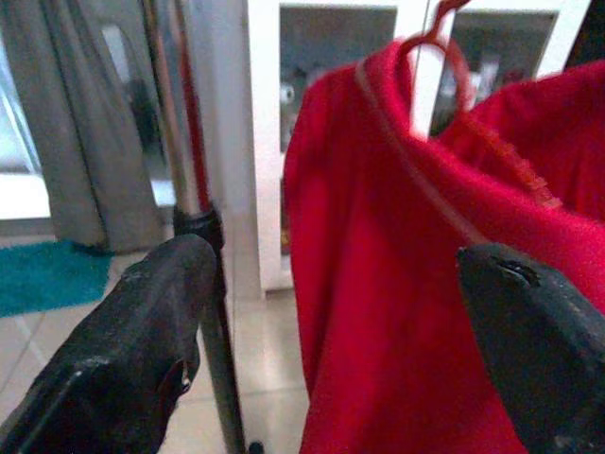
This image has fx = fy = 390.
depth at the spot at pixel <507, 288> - 3.0in
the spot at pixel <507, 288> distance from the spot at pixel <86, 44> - 42.7in
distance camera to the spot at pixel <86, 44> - 35.4in
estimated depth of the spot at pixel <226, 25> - 35.8in
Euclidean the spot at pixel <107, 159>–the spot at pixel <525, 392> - 44.3in
